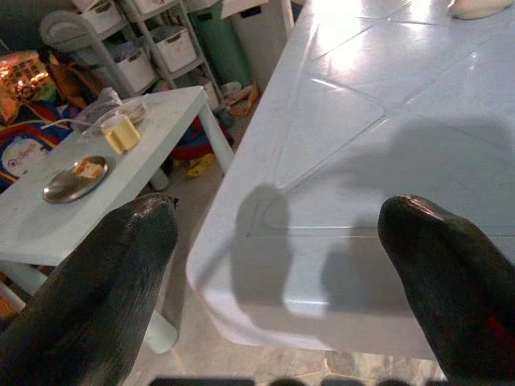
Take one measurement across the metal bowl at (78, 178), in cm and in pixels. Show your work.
True size ~ 17.3 cm
Endpoints: (46, 200), (105, 161)
Size in pixels = sqrt((105 - 46)**2 + (200 - 161)**2) = 71 px
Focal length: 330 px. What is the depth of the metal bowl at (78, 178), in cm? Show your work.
Depth = focal length * true size / size in pixels = 330 * 17.3 / 71 = 80.4 cm
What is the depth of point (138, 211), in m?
0.08
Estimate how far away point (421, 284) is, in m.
0.08
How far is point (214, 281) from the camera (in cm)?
14.3
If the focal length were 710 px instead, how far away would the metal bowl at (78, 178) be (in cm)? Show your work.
Depth = focal length * true size / size in pixels = 710 * 17.3 / 71 = 173.0 cm
